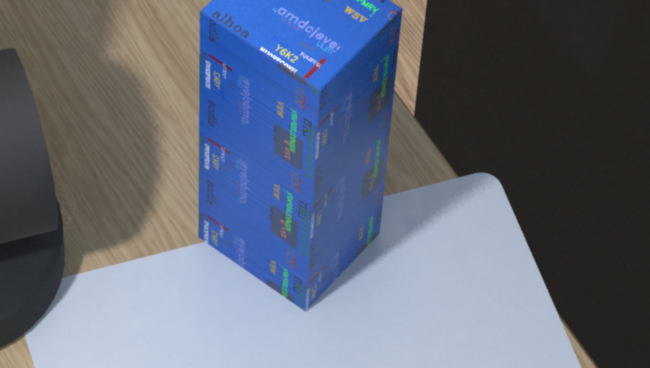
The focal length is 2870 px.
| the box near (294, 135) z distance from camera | 1.47 m |
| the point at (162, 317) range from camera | 1.59 m |
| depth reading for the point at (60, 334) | 1.58 m |
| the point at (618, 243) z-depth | 2.16 m |
